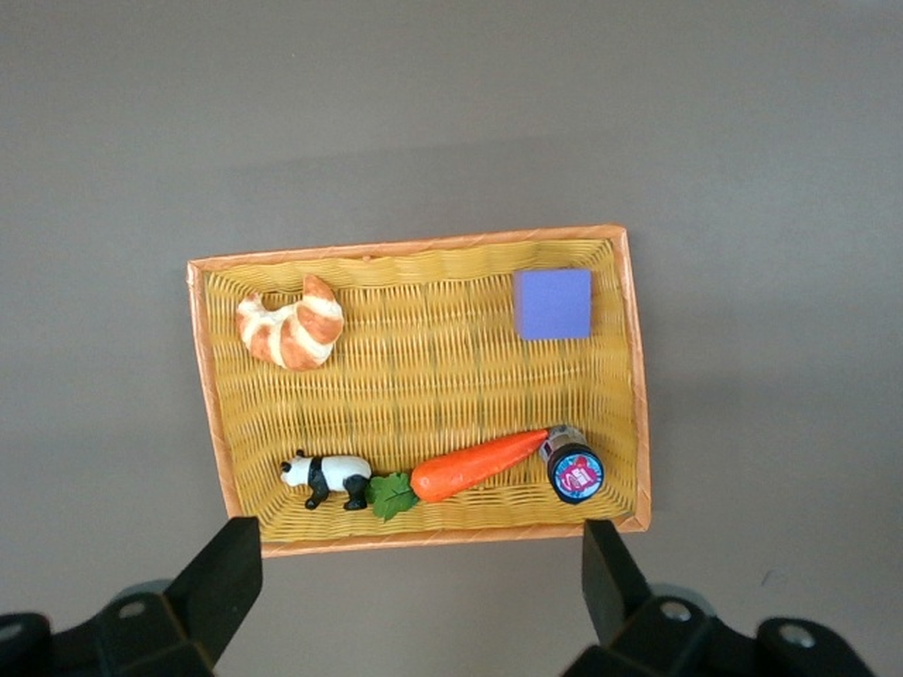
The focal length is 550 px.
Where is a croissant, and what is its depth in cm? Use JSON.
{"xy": [292, 337], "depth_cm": 50.3}
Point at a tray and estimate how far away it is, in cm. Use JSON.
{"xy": [431, 374], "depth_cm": 55.4}
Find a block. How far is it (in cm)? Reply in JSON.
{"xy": [553, 306], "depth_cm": 48.2}
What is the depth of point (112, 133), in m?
0.54
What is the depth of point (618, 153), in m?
0.53
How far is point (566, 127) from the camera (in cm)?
53.2
